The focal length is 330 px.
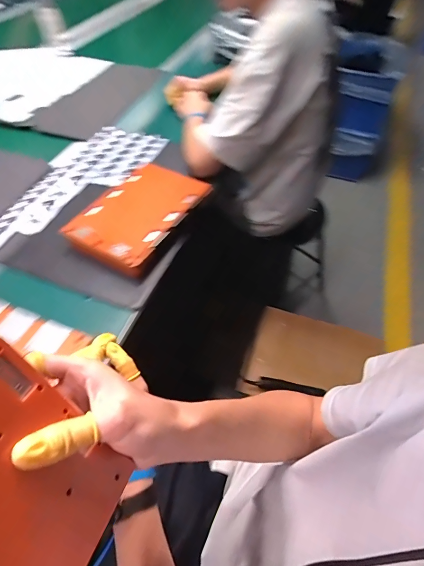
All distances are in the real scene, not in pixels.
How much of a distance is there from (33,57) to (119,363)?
3.951 feet

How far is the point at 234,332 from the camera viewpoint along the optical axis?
1065 millimetres

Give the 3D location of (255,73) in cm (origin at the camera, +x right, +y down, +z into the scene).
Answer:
(8.0, -38.5, 61.1)

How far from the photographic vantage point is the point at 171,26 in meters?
1.240

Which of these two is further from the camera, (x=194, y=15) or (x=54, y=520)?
(x=194, y=15)

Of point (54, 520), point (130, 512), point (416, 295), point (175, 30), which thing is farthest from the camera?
point (416, 295)

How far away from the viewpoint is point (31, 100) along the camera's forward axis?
3.130 ft

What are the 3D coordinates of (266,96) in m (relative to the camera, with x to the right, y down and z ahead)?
(0.106, -0.363, 0.647)

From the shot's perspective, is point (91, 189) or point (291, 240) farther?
point (291, 240)

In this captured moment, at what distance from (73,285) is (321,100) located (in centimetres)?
60.7

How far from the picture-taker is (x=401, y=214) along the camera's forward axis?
1333 millimetres

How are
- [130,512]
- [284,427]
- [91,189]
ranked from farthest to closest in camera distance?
[91,189]
[284,427]
[130,512]

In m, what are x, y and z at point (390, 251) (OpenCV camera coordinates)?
(0.782, -0.136, 1.457)

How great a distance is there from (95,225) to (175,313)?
50.0 centimetres

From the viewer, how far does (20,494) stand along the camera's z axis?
19.4 cm

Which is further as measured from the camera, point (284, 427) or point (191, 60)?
point (191, 60)

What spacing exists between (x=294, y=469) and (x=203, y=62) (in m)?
1.246

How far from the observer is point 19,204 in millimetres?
672

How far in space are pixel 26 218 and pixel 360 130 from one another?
1415 mm

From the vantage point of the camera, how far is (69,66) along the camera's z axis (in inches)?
41.04

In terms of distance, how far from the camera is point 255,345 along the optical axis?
1.050 metres

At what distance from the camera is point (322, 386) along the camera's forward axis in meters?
0.966

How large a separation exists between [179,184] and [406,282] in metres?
1.286
